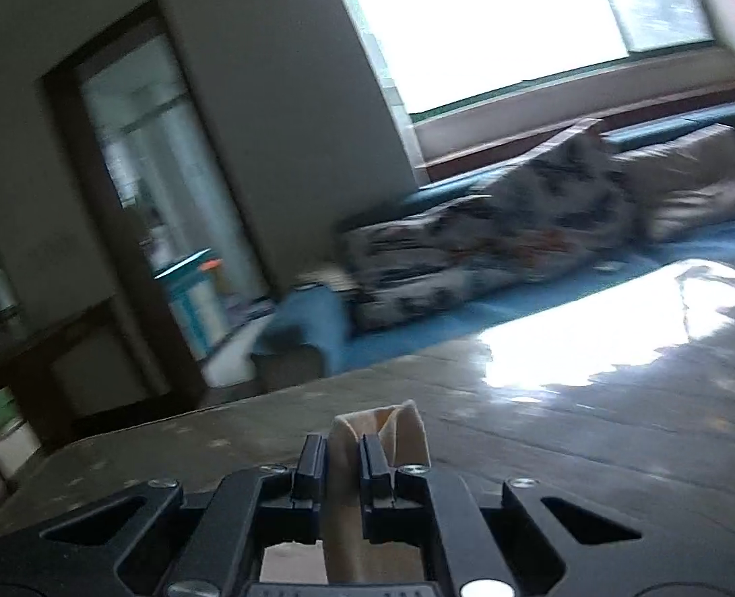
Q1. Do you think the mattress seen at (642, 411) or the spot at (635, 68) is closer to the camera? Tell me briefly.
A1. The mattress seen at (642, 411) is closer to the camera.

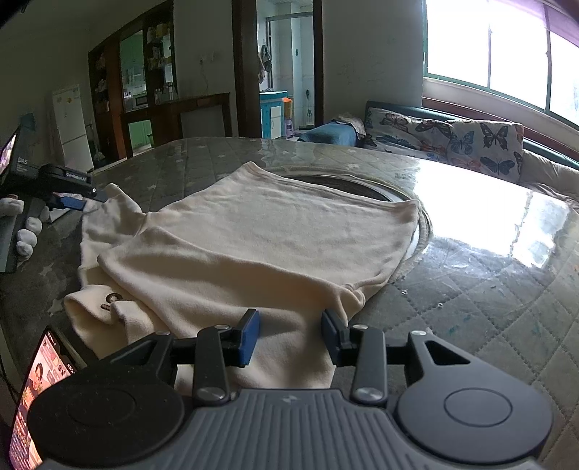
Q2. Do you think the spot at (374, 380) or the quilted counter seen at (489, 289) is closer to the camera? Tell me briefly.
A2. The spot at (374, 380) is closer to the camera.

